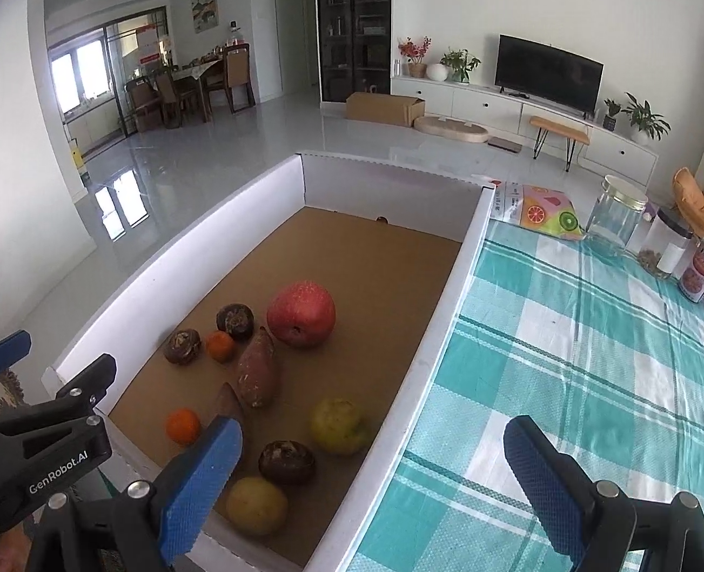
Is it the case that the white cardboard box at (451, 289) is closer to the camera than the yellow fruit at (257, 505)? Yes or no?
No.
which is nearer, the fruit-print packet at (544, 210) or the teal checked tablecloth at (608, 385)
The teal checked tablecloth.
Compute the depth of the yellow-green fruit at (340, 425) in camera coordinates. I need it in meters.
Approx. 0.236 meters.
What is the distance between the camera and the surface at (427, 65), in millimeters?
Approx. 2439 millimeters.
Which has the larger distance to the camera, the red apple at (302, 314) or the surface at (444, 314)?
The red apple at (302, 314).
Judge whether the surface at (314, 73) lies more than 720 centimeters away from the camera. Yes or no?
No.
